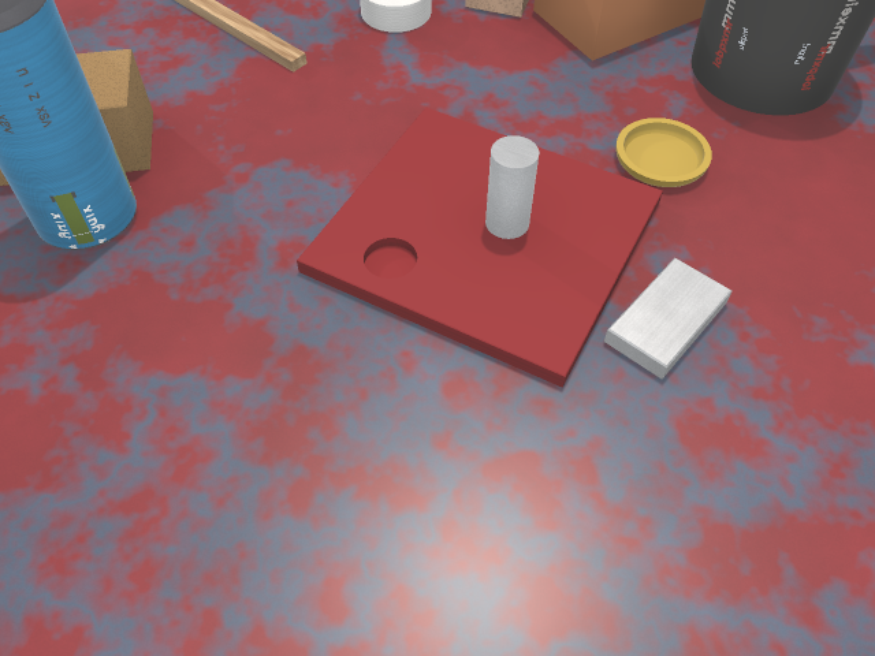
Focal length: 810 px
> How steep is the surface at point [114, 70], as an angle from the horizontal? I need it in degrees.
approx. 0 degrees
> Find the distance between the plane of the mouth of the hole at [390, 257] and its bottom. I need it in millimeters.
approx. 6 mm
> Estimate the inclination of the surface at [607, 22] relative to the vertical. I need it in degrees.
approx. 0 degrees
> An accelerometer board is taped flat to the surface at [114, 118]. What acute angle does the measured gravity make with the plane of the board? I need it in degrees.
approx. 0 degrees
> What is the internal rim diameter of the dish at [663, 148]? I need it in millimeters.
approx. 46 mm
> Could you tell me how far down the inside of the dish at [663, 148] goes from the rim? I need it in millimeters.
approx. 6 mm
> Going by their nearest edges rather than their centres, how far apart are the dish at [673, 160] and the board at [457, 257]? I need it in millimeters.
approx. 7 mm
